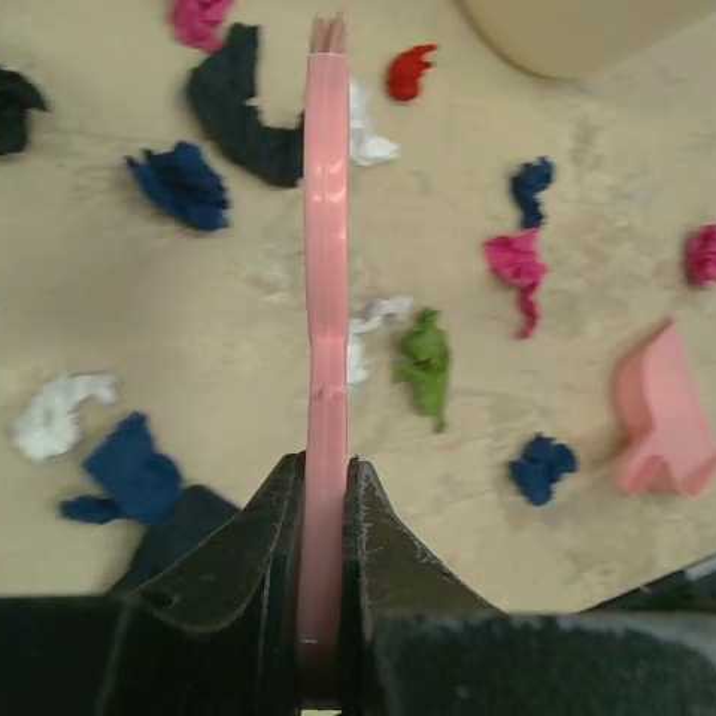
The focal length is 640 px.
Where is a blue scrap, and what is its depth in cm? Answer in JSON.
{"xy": [179, 182], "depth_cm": 34.8}
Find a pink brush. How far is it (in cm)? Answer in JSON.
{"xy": [328, 60], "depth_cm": 15.0}
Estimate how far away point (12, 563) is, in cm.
30.2
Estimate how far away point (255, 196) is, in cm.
39.1
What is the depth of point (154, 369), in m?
0.347
